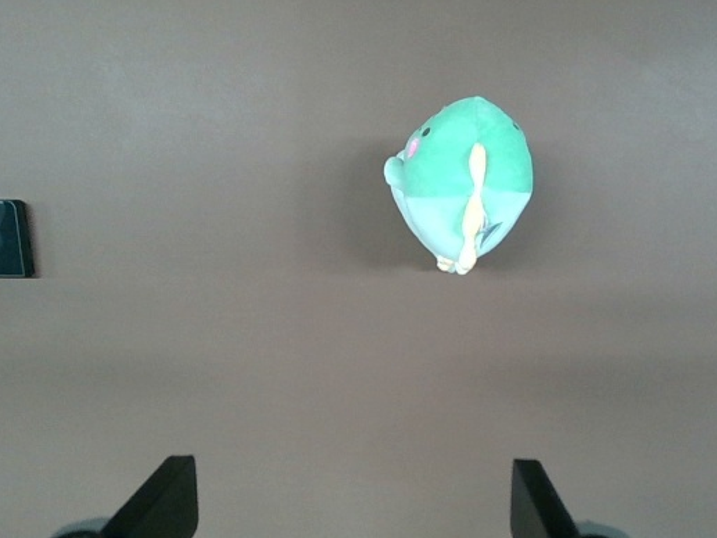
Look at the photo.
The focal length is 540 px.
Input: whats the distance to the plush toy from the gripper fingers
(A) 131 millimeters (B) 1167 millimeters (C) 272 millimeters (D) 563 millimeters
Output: C
